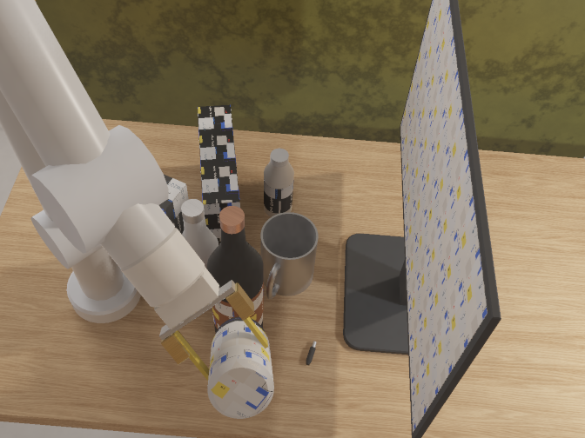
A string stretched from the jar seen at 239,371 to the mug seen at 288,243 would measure forty-nine centimetres.
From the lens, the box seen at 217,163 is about one hundred centimetres away.
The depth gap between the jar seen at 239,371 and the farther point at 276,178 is forty-six centimetres.
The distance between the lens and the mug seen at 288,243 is one hundred seven centimetres.
